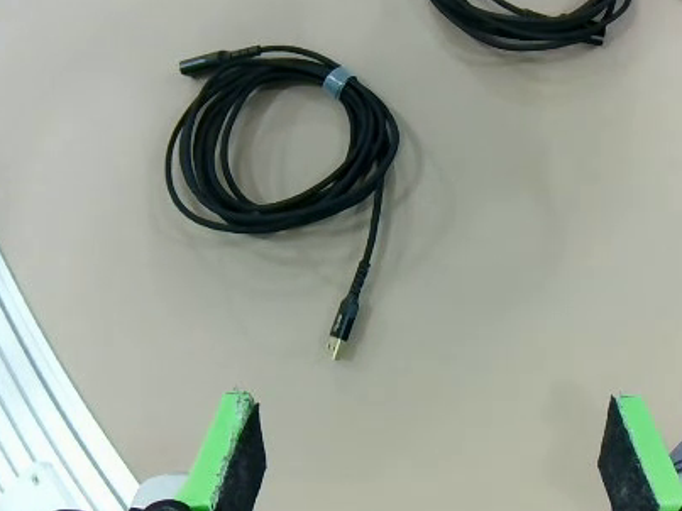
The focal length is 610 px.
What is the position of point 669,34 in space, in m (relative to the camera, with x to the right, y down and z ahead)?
(0.219, -0.151, 0.354)

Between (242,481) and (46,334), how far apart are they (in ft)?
1.073

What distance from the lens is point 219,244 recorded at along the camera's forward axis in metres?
0.377

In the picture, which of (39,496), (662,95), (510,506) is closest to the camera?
(510,506)

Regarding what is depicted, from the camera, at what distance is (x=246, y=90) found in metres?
0.384

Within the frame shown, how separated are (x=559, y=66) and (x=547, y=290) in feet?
0.478

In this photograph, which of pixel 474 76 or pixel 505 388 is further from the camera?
pixel 474 76

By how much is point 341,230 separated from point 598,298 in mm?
156

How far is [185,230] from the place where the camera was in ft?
1.257

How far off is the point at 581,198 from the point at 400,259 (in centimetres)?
11.4

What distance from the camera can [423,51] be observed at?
38.0cm

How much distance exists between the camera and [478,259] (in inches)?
13.61

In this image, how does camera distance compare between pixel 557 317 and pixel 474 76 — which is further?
pixel 474 76

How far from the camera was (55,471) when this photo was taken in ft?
1.689

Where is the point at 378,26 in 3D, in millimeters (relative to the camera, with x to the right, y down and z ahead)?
(23, -153, 390)

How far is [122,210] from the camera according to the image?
1.297 ft

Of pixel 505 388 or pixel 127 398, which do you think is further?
pixel 127 398

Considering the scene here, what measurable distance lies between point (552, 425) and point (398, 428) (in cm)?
8.7

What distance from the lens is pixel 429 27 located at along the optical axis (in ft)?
1.260

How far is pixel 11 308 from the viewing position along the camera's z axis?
1.847ft

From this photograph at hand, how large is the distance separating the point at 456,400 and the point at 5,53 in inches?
17.80

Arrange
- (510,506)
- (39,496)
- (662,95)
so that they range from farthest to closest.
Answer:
(39,496) → (662,95) → (510,506)

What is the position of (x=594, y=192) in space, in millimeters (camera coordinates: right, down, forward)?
(150, -38, 341)
